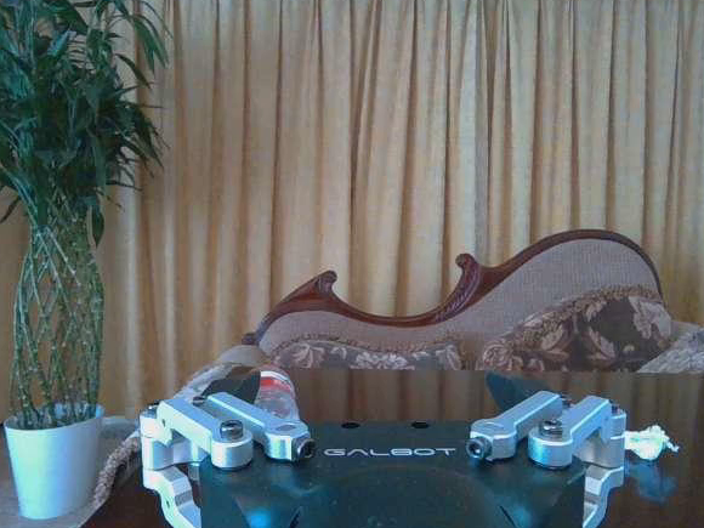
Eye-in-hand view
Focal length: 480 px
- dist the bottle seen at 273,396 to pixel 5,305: 2.62 m
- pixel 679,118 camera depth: 2.50 m
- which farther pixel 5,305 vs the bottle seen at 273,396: Pixel 5,305
